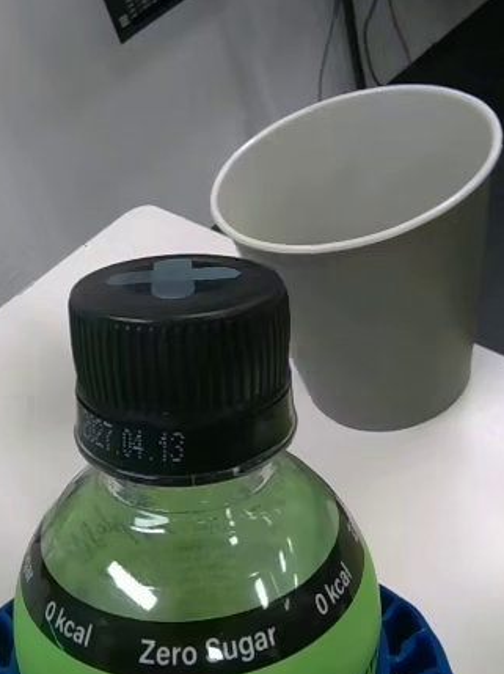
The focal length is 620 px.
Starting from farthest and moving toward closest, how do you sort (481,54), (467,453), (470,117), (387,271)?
(481,54)
(467,453)
(470,117)
(387,271)

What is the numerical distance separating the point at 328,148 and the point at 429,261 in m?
0.190

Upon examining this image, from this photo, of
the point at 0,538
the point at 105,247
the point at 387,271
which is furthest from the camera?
the point at 105,247

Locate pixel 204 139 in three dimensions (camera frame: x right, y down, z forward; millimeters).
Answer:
(-161, -655, 2133)

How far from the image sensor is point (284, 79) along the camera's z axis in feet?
7.483

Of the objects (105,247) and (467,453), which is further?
(105,247)

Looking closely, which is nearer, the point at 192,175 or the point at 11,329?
the point at 11,329

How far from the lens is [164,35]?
190.5cm

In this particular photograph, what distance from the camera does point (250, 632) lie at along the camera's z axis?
95 mm

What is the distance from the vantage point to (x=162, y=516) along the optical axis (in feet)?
0.332

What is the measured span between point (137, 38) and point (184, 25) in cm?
17.2

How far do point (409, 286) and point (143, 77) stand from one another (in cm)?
169.6

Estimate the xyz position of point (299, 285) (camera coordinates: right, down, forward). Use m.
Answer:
(0.032, -0.035, 0.443)

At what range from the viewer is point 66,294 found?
0.900 meters

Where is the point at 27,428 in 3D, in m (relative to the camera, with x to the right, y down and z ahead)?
(-0.268, 0.108, 0.714)

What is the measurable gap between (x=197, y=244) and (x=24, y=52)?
110.5 centimetres

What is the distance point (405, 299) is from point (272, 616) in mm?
368

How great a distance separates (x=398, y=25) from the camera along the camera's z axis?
2567mm

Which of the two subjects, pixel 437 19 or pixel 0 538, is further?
pixel 437 19

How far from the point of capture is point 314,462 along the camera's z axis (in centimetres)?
56.7

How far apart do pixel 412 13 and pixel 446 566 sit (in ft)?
8.547

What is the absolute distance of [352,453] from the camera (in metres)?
0.563

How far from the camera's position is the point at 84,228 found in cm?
193.0
